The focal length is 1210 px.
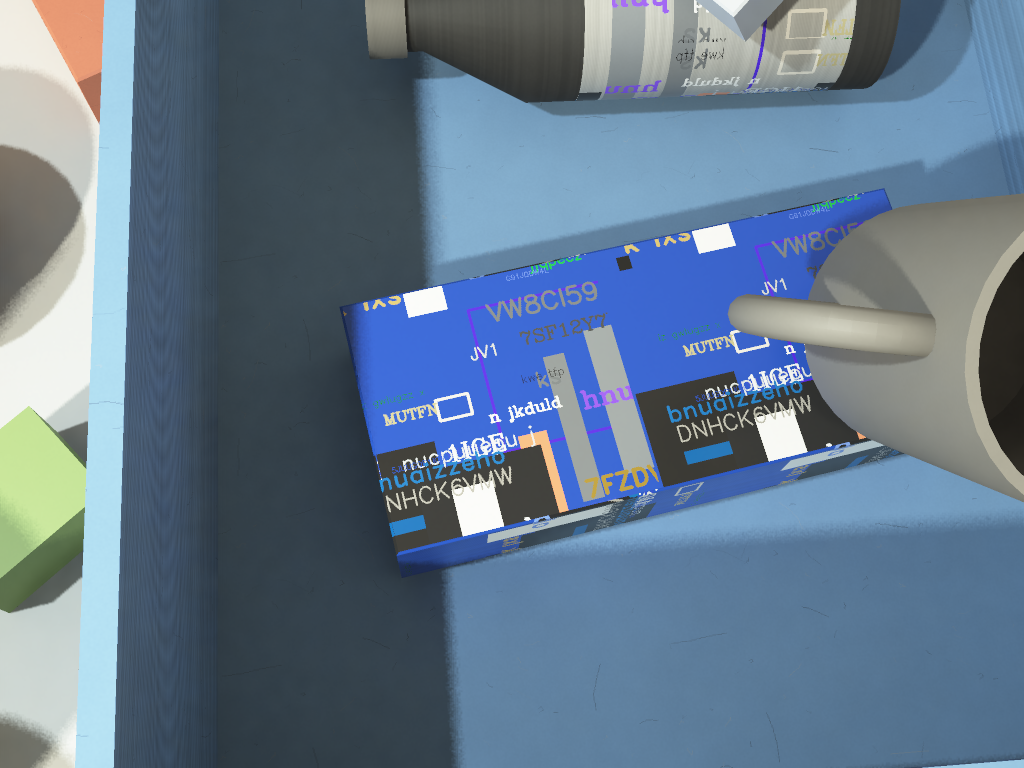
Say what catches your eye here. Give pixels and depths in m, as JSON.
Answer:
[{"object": "box", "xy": [597, 387], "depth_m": 0.367}]

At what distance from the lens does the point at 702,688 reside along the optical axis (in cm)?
37.7

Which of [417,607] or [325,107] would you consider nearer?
[417,607]

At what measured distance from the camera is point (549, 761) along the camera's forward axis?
1.207 ft

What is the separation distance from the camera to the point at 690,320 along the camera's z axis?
1.233 feet

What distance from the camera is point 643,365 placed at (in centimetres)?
37.0

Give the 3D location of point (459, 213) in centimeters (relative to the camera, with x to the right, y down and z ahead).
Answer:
(-1.9, -6.0, 42.7)

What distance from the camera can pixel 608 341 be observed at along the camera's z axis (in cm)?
37.2

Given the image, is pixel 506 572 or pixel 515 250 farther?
pixel 515 250

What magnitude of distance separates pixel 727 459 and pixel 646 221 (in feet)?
0.349

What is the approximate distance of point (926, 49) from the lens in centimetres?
45.8

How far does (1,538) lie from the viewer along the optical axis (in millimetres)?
357

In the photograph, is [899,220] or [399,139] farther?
[399,139]

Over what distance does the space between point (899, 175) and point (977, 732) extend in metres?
0.195

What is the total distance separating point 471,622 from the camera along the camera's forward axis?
1.248 feet

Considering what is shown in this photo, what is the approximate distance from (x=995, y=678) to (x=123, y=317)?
28.5 cm

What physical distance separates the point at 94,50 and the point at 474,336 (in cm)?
16.8

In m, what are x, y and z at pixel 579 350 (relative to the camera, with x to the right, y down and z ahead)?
(0.021, -0.010, 0.371)
